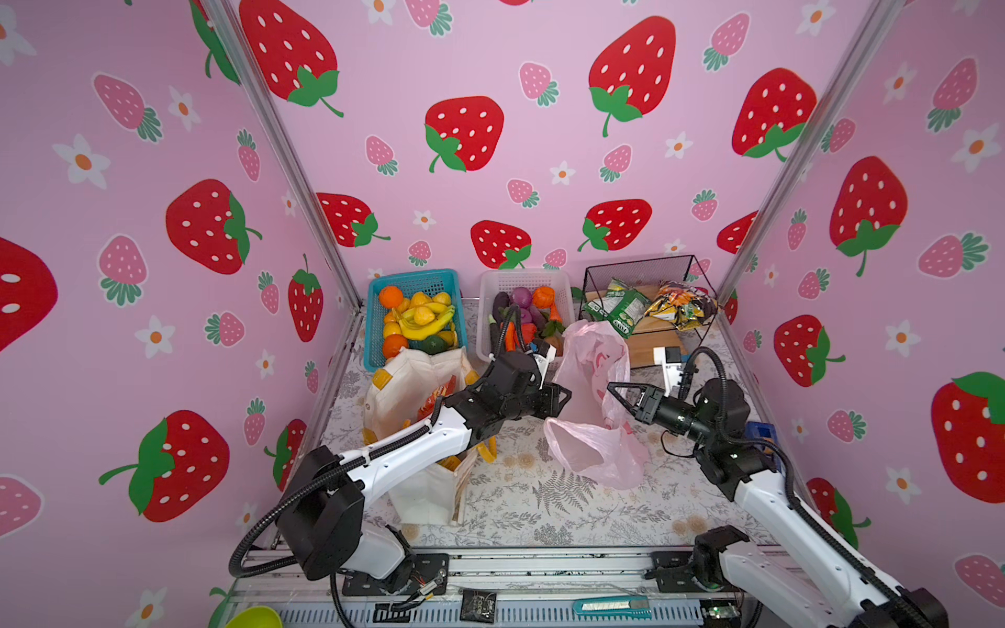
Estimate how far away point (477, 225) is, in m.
1.090
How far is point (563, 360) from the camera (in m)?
0.765
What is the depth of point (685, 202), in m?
1.025
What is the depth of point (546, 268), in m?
1.190
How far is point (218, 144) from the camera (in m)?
0.766
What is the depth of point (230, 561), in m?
0.373
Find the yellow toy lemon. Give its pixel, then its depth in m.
(423, 316), 1.085 m
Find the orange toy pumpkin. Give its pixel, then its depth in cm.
(544, 296), 116.7 cm
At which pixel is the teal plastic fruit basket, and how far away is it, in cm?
(434, 282), 120.7 cm
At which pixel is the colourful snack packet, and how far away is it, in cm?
(686, 306), 92.3 cm
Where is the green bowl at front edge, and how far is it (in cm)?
(256, 613), 67.3 cm
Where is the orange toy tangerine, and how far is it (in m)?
(391, 296), 1.148 m
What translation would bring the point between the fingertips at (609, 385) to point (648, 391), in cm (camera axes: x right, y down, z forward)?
5.8, 0.4, -5.3
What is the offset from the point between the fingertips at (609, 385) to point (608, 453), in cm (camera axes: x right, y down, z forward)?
-2.5, 9.9, -10.2
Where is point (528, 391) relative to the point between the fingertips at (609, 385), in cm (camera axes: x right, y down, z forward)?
-15.7, 0.5, -3.6
